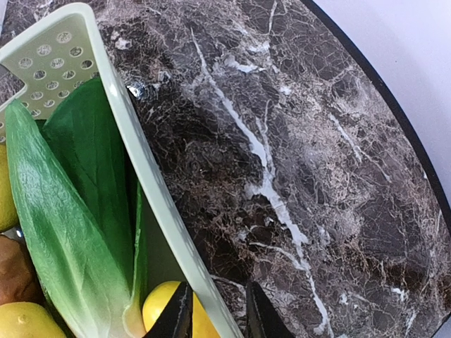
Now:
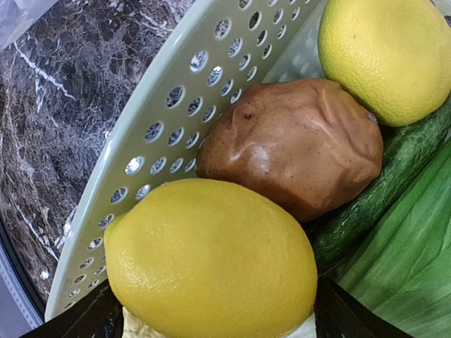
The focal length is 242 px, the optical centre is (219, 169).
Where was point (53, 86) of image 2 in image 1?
out of view
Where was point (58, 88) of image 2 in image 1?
out of view
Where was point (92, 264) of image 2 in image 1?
out of view
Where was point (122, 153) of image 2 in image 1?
out of view
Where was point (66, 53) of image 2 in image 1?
out of view
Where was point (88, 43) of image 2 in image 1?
out of view
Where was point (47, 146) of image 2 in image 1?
out of view
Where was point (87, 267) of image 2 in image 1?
out of view
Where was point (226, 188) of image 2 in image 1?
out of view
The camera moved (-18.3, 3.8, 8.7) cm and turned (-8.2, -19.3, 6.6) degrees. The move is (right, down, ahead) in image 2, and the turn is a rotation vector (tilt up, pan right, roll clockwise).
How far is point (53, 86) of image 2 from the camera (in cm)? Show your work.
In image 1: out of view, so can't triangulate
Depth by eye ≈ 20.1 cm
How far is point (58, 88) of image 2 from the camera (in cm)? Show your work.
In image 1: out of view, so can't triangulate
Depth by eye ≈ 19.7 cm
